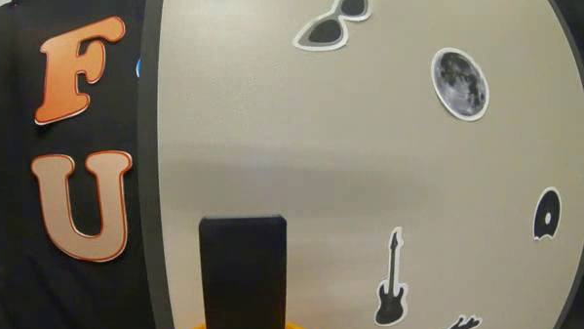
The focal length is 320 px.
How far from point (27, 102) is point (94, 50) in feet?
0.78

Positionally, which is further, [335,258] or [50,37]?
[50,37]

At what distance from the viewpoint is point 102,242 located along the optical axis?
0.58 m

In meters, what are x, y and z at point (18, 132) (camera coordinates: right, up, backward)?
(-0.690, 0.117, -0.592)

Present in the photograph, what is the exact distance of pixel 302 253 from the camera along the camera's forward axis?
0.15m

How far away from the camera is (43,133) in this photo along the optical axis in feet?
1.97

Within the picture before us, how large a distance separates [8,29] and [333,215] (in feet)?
3.75

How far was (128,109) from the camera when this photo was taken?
24.42 inches

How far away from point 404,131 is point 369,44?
57 mm

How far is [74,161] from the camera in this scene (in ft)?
1.96

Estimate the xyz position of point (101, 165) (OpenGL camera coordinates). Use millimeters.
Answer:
(-400, 5, -593)

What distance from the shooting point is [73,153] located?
599mm

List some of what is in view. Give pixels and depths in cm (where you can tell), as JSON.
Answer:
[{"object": "shoe cabinet door", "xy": [357, 148], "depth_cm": 15.8}, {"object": "black upright handle", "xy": [242, 287]}]

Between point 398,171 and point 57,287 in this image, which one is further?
point 57,287

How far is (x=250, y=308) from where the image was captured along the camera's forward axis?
10.1 centimetres

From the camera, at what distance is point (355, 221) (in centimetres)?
15.6

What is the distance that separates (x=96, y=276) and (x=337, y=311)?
655 mm
